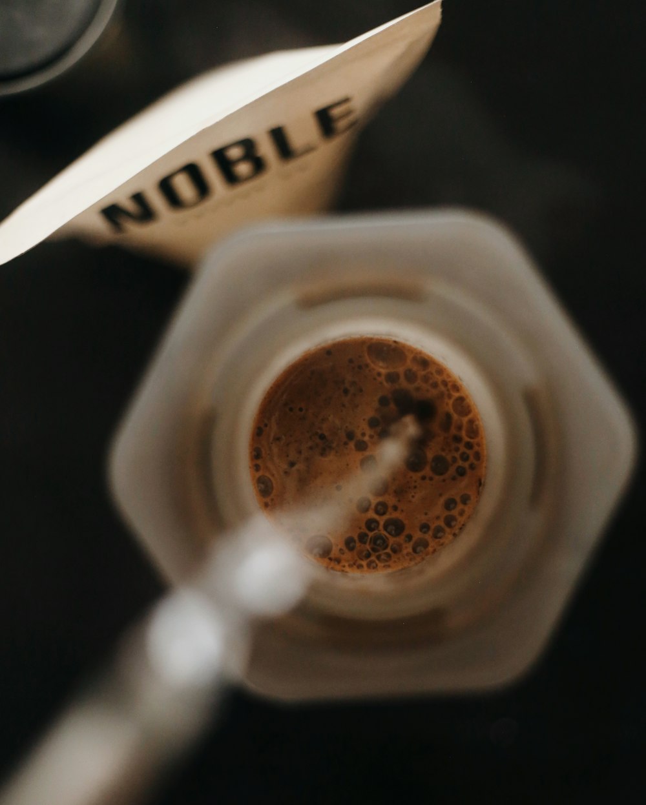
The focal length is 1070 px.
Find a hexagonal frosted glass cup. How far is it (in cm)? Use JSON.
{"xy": [514, 403], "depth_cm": 21.5}
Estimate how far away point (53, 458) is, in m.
0.23
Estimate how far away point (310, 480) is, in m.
0.22
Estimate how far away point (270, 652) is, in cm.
20.9
